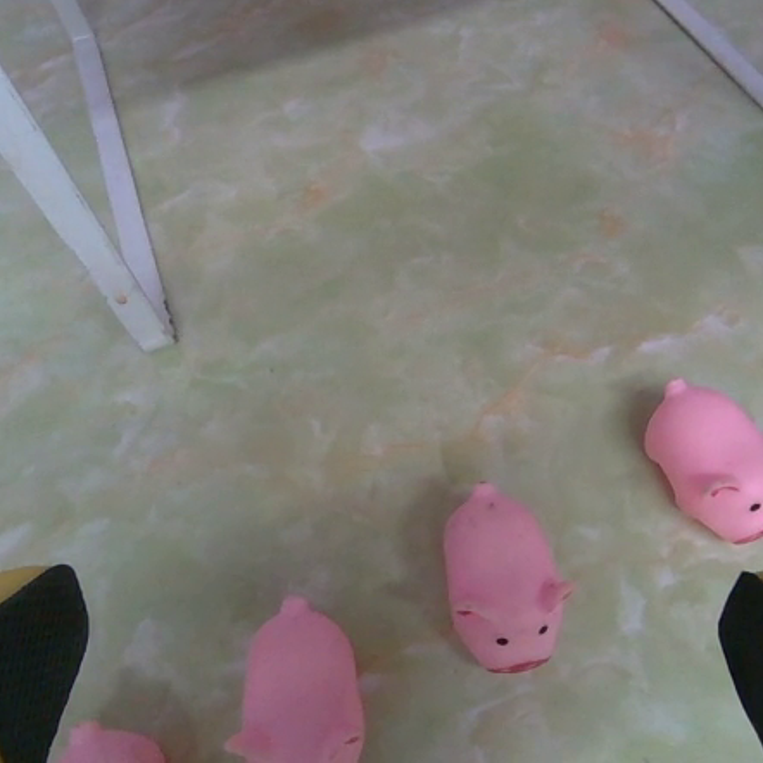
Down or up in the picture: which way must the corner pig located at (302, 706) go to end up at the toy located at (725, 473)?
up
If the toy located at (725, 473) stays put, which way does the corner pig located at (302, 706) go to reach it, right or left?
right
